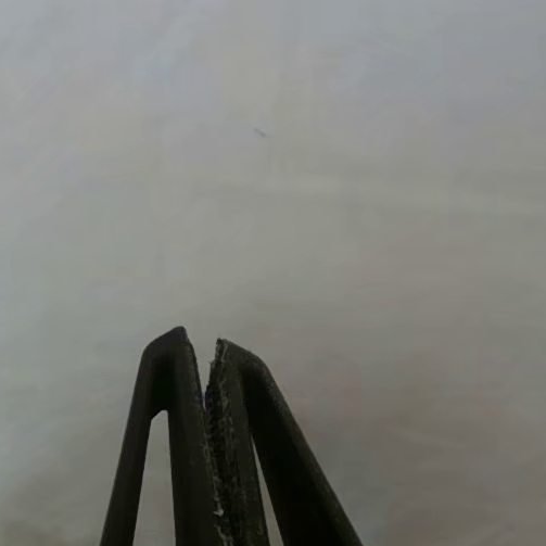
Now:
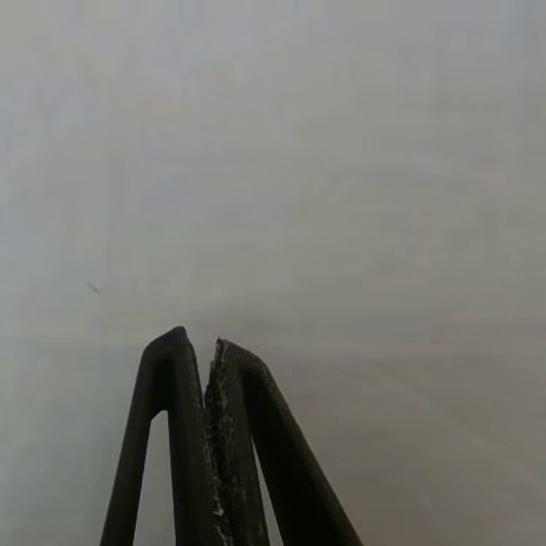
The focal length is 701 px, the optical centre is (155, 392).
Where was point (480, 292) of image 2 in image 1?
out of view
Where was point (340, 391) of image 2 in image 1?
[474, 249]
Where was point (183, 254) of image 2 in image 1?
[341, 112]
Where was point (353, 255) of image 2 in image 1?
[501, 121]
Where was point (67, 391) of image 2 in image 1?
[218, 237]
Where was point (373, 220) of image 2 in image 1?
[524, 89]
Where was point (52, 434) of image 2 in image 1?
[199, 278]
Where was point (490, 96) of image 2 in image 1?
out of view
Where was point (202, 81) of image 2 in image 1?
out of view
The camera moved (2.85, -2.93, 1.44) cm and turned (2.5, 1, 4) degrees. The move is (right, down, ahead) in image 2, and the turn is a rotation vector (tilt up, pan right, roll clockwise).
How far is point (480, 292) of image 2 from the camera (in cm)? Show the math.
Match in image 1: out of view, so can't triangulate
Estimated depth ≈ 13.6 cm
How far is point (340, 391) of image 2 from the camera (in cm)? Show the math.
Match in image 1: (474, 249)
Lens distortion: small
Corrected for the turn = (474, 249) rotated by (-2.5, -1, -4) degrees = (447, 260)
Parallax in y = 260 - 391 = -131 px
Pixels from centre = 260 - 392 = -132 px
Depth = (focal length × move down - pixels from centre × move ahead) / parallax = (701 × (-2.93) - (-132) × 1.44) / (-131) = (-2053.93 - (-190.08)) / (-131) = -1863.85 / (-131) = 14.2 cm
